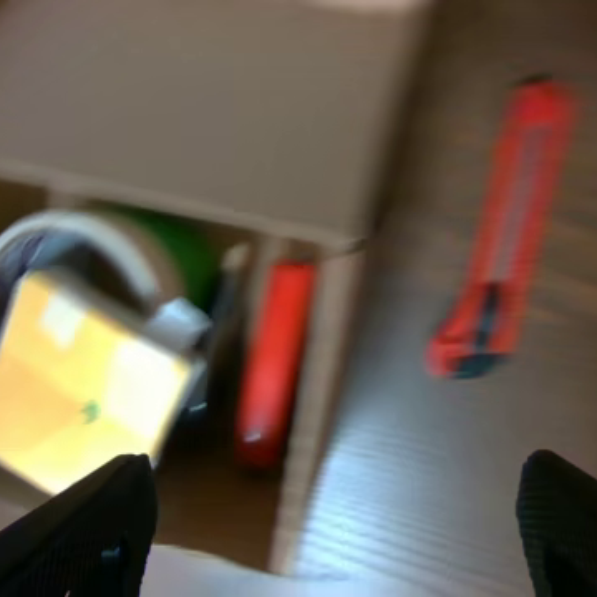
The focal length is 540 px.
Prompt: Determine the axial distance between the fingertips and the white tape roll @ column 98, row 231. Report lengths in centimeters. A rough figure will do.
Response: 14 centimeters

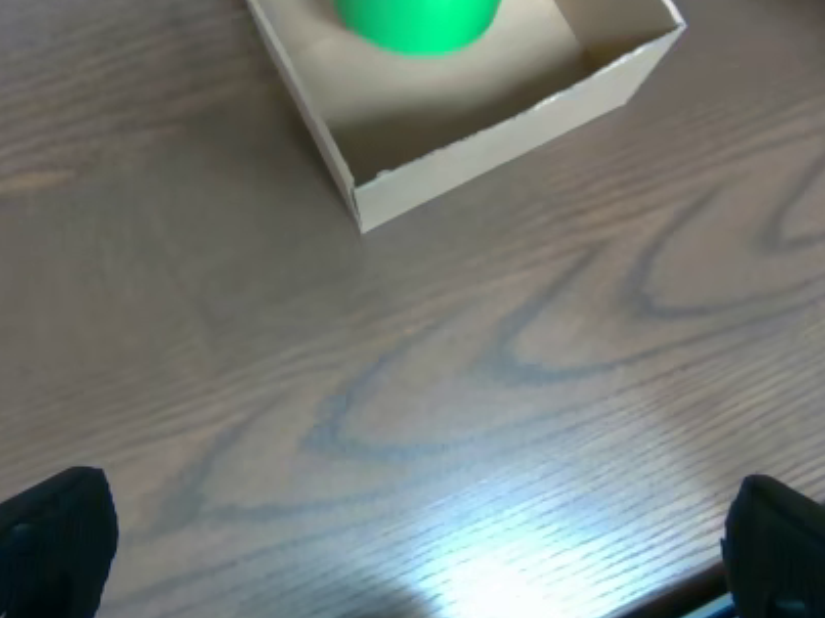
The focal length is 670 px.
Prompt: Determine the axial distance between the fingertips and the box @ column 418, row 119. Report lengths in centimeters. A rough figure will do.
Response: 36 centimeters

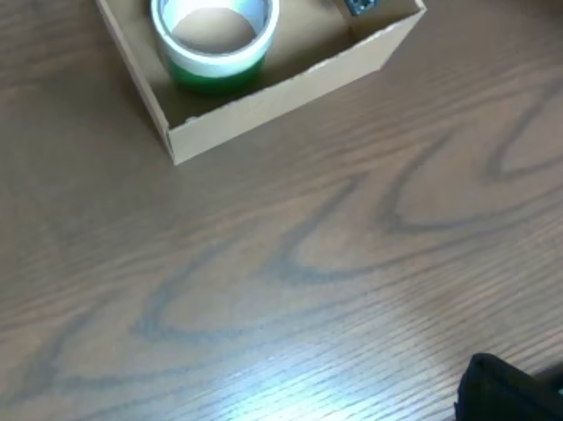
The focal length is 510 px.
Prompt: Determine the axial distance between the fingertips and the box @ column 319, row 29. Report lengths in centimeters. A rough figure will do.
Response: 39 centimeters

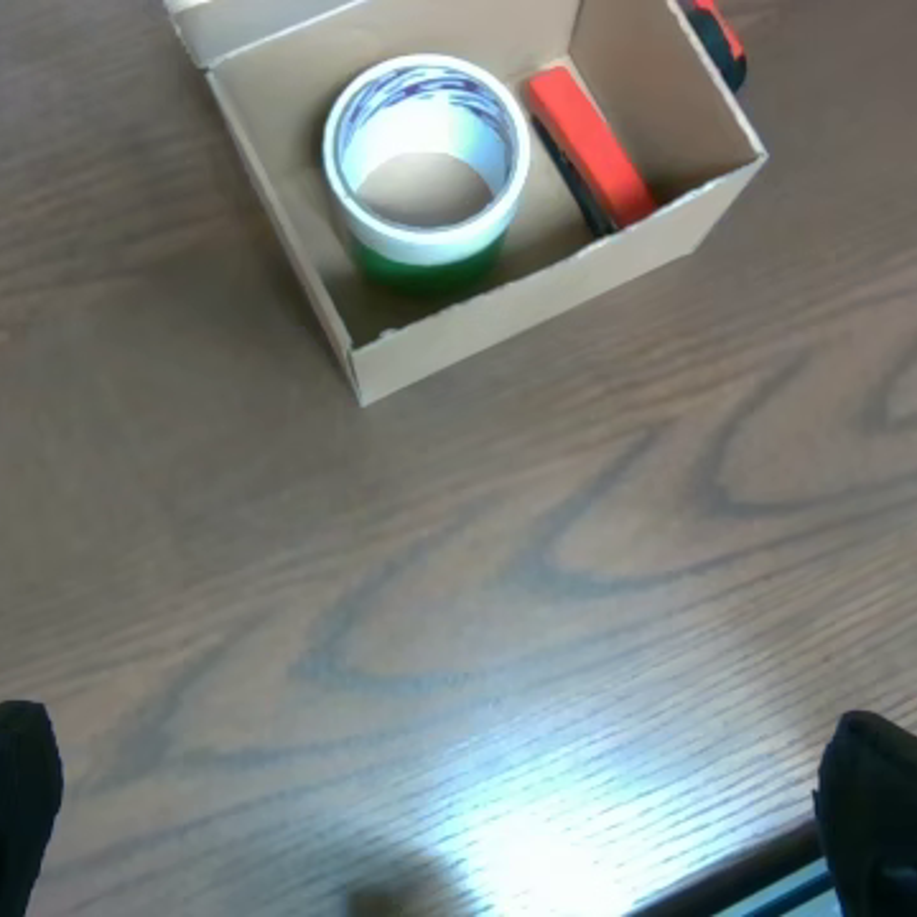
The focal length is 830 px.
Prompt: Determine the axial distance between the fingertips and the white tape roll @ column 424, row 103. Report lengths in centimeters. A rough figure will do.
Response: 35 centimeters

